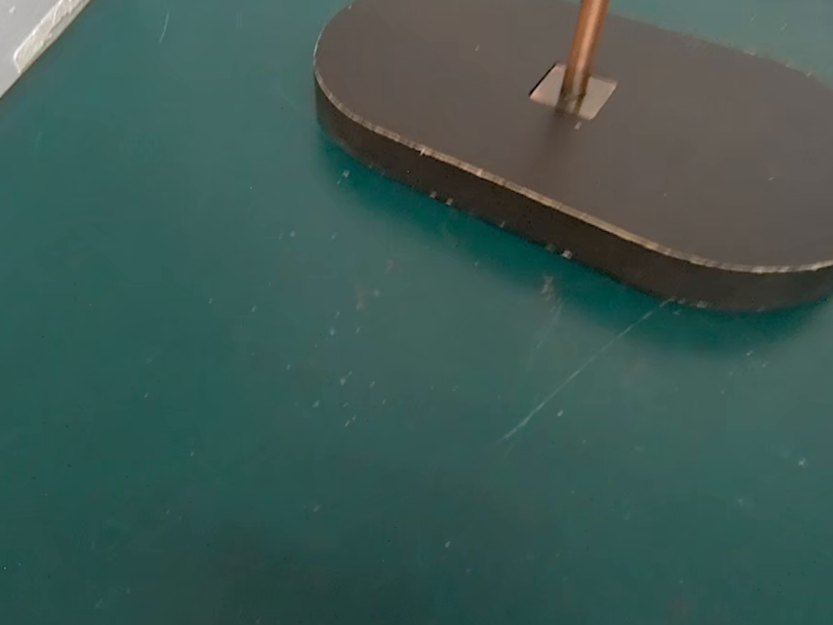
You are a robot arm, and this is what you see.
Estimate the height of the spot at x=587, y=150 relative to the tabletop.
0.018 m
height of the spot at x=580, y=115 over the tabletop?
0.018 m
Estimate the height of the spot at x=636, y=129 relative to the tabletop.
0.018 m
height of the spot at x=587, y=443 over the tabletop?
0.000 m
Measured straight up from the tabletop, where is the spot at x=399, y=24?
0.019 m
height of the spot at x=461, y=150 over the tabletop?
0.019 m
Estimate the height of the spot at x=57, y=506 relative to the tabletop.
0.000 m
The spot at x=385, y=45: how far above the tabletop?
0.018 m
